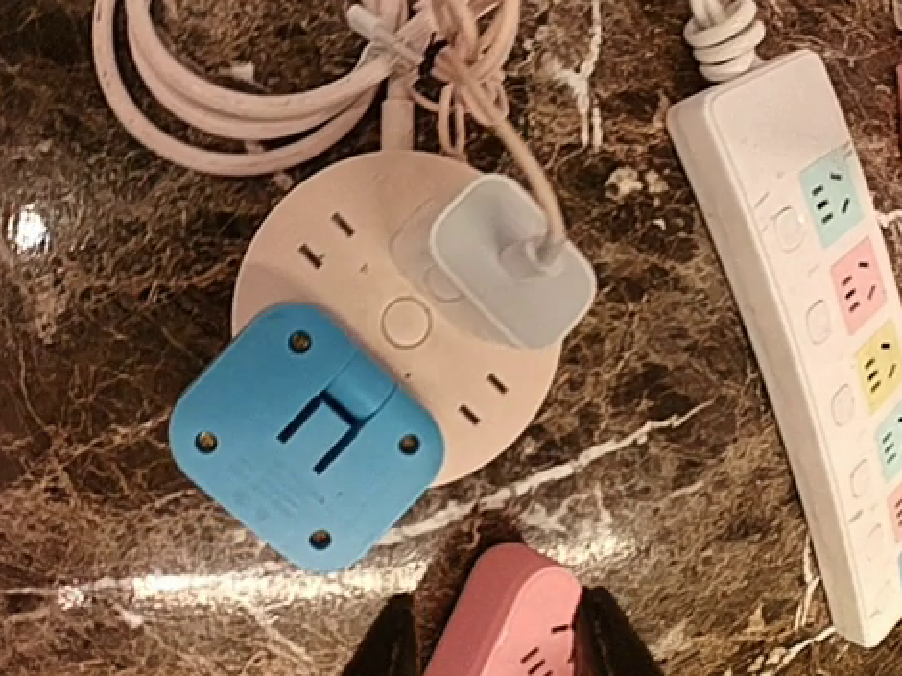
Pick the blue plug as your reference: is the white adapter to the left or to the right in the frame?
right
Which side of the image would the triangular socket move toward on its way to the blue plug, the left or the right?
left
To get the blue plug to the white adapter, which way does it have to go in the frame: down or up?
up
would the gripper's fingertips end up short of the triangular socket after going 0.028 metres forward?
Yes.
